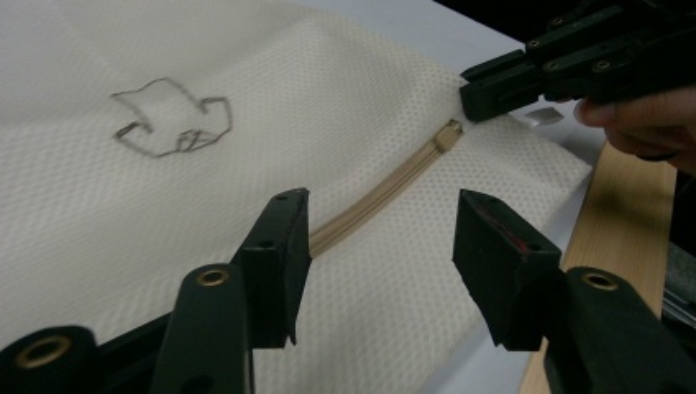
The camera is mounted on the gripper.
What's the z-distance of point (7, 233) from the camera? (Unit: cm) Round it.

15

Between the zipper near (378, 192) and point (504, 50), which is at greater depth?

point (504, 50)

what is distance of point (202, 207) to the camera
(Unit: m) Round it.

0.19

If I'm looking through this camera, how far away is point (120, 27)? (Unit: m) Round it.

0.26

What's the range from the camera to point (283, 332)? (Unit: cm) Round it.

8

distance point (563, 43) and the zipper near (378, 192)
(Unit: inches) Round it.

6

